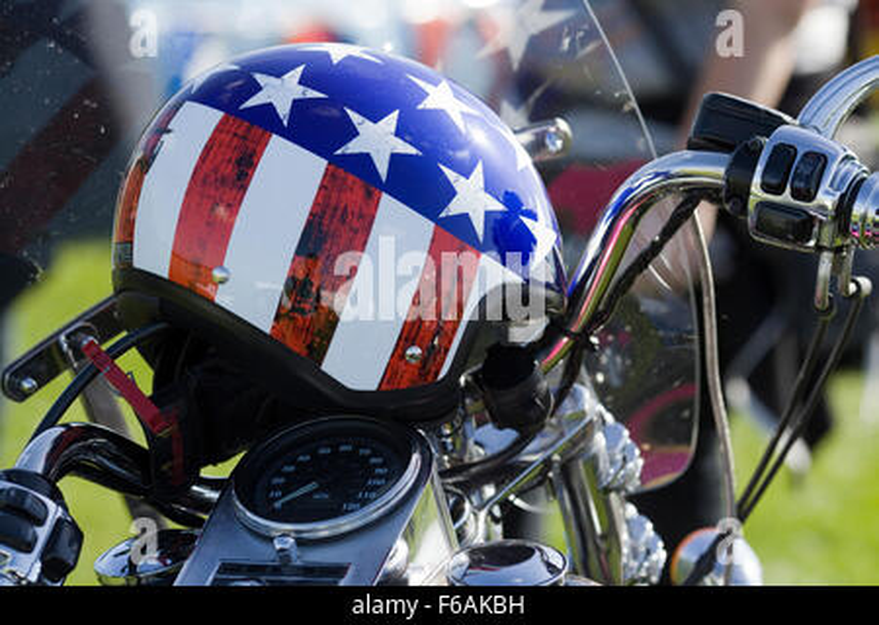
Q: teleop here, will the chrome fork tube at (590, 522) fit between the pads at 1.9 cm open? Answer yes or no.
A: No
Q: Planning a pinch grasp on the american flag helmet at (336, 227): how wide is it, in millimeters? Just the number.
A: 213
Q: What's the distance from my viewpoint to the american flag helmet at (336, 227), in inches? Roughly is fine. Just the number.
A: 47
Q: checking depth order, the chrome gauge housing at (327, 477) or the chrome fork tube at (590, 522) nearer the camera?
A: chrome gauge housing
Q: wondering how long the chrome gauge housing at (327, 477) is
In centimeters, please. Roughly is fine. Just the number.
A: 11
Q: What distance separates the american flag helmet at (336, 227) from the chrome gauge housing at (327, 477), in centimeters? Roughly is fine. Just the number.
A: 15
